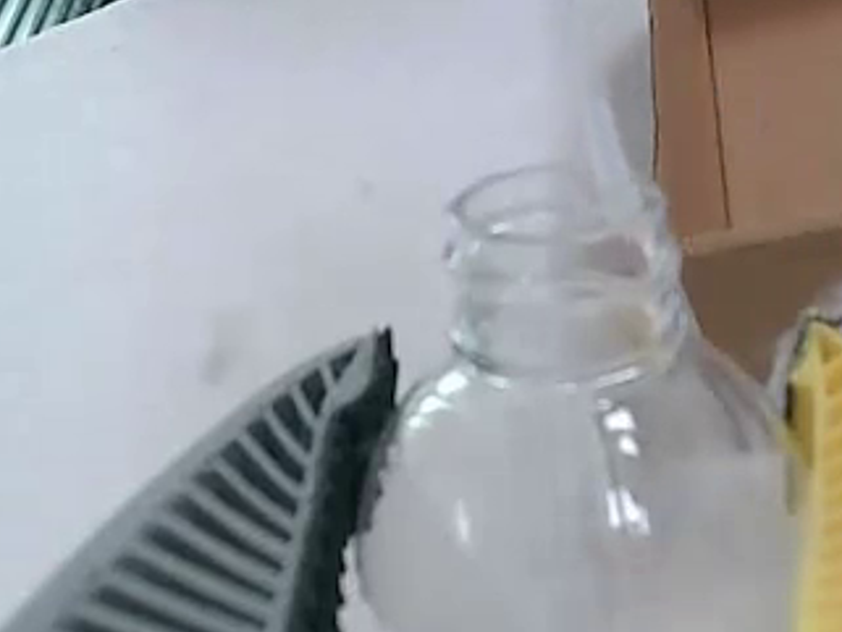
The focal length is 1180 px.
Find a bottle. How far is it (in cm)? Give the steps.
Pixel: (575, 531)
Opposite edges: (379, 468), (785, 468)
Apparent size = 785 - 379 = 406 px
Physical size ≈ 3.8 cm
Depth = focal length × physical size / apparent size = 1180 × 3.8 / 406 = 11.0 cm
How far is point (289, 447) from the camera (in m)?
0.105
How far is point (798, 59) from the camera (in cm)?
32.9
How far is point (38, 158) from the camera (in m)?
0.442
